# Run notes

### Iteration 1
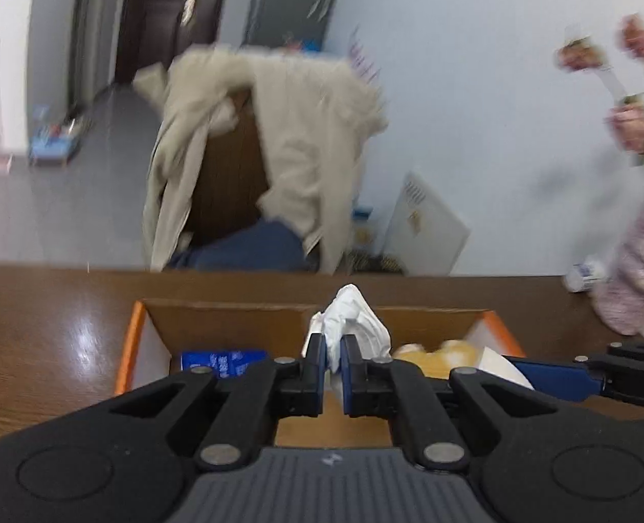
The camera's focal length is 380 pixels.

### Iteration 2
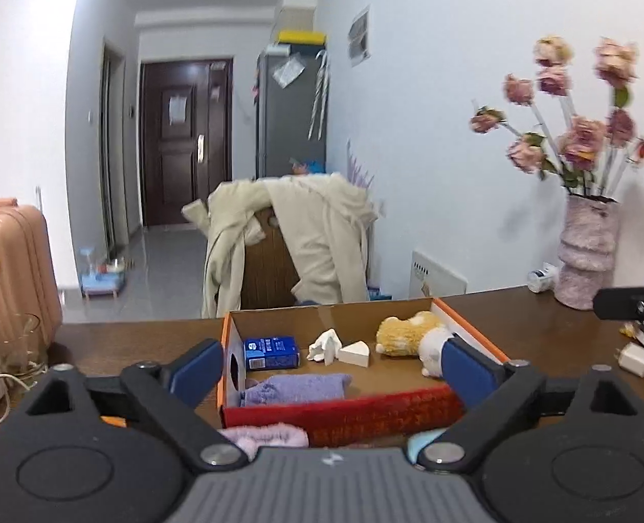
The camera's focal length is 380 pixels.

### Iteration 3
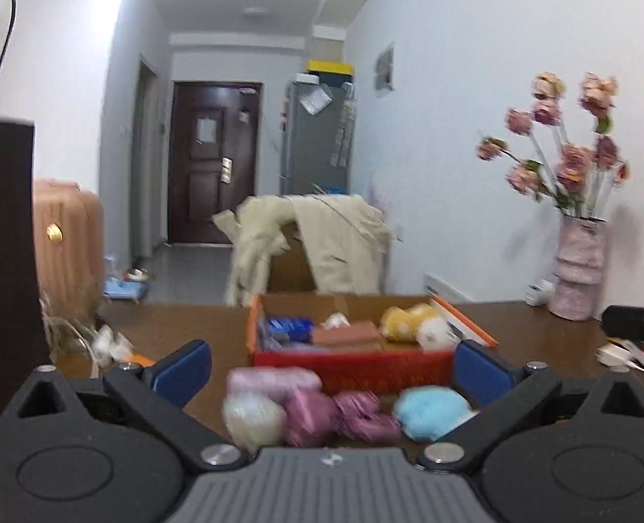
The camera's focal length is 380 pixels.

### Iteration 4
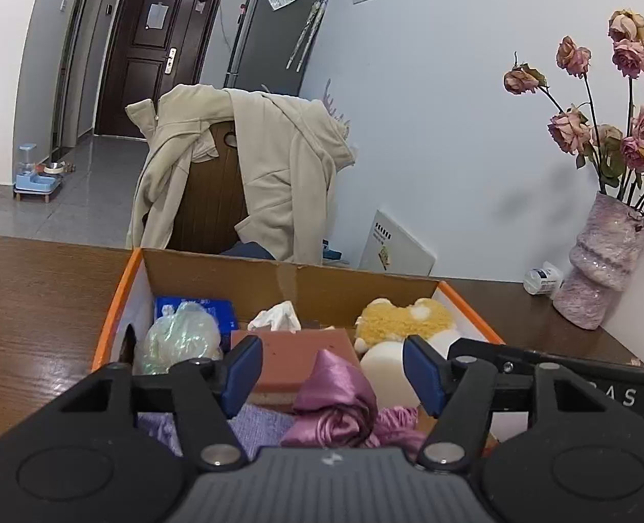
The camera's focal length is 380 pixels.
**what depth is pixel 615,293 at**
550 millimetres

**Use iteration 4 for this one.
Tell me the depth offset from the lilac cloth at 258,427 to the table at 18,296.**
76 millimetres

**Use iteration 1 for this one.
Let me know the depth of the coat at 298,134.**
850 millimetres

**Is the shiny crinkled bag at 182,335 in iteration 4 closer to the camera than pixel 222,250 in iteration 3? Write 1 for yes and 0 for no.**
1

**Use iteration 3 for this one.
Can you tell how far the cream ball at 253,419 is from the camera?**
343 millimetres

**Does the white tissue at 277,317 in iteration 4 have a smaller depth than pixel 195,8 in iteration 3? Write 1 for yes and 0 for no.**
1

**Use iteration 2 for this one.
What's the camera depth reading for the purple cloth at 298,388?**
412 millimetres

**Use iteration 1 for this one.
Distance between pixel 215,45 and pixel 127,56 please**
1027 millimetres

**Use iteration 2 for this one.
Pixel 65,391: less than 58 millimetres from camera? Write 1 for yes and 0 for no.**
0

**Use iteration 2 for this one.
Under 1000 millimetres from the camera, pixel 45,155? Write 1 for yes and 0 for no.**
0

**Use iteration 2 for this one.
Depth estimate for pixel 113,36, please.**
2797 millimetres

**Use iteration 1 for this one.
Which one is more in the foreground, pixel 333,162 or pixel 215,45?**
pixel 333,162

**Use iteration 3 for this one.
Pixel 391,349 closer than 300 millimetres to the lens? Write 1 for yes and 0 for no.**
0

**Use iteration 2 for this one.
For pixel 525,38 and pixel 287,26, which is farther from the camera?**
pixel 287,26

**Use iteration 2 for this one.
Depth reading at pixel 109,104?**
3295 millimetres

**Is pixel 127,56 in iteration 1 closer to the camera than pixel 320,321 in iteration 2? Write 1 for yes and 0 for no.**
0

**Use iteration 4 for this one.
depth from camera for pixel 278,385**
260 millimetres

